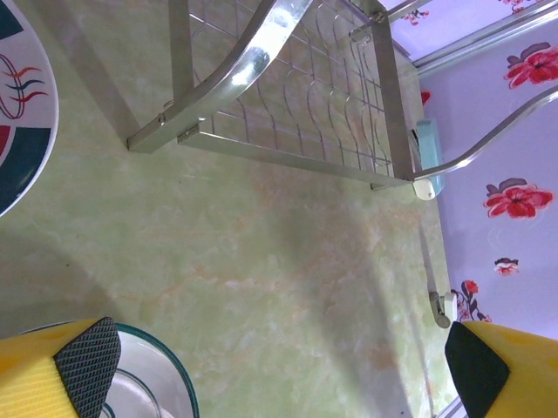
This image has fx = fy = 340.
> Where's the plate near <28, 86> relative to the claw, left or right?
left
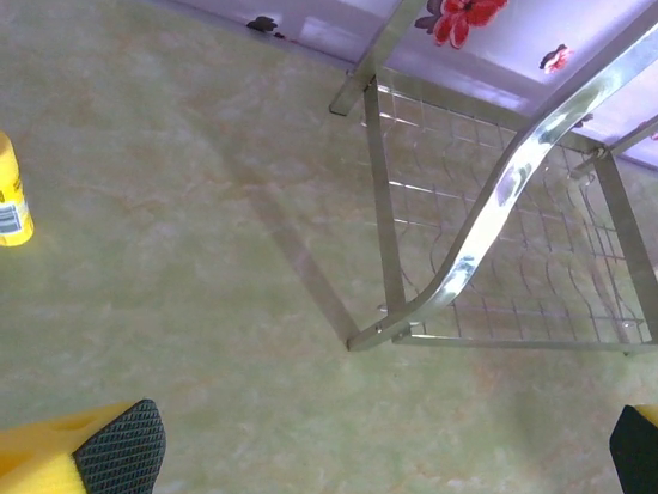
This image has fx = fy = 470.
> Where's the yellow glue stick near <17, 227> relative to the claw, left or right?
left
